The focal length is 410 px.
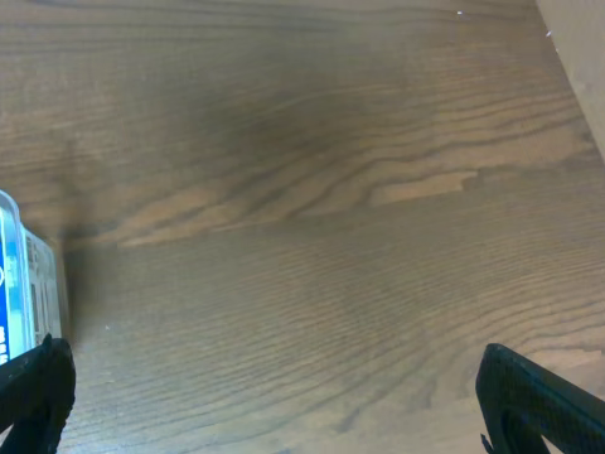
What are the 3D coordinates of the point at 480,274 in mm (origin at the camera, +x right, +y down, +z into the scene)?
(167, 44, 396)

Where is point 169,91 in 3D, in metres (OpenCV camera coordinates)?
(-0.124, -0.127, 0.373)

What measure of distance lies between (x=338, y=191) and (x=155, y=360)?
0.215 m

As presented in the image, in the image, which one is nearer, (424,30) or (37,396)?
(37,396)

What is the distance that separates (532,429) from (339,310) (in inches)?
10.78

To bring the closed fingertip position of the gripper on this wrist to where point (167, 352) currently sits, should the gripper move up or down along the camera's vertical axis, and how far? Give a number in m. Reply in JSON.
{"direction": "down", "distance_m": 0.065}

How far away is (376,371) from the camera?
35.0 centimetres

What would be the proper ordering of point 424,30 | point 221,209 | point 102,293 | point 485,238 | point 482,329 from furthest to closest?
point 424,30 → point 485,238 → point 482,329 → point 221,209 → point 102,293

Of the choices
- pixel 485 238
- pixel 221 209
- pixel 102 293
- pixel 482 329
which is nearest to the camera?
pixel 102 293

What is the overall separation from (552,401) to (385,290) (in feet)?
0.980

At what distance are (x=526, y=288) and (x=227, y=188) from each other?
0.297 meters

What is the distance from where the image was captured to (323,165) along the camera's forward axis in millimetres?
388

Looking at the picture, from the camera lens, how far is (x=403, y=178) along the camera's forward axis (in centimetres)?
40.4

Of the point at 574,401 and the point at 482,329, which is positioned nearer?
the point at 574,401

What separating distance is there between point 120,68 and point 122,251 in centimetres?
17.4

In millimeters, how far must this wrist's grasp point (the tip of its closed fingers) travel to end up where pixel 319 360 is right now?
259

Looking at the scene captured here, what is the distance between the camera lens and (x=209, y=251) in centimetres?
34.4

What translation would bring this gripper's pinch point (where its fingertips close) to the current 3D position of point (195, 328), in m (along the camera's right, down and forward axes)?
(-0.080, 0.048, 0.231)

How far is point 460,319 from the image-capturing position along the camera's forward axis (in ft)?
1.245

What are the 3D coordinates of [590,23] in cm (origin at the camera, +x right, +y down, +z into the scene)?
(30.9, -21.9, 45.7)

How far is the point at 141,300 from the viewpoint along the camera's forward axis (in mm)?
322

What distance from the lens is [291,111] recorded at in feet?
1.297

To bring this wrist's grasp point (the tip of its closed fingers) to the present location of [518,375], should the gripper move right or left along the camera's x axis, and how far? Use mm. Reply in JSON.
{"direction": "right", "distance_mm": 50}

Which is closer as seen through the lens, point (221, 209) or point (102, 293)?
point (102, 293)

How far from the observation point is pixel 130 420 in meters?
0.298

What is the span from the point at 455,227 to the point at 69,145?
361mm

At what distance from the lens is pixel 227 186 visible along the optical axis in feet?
1.187
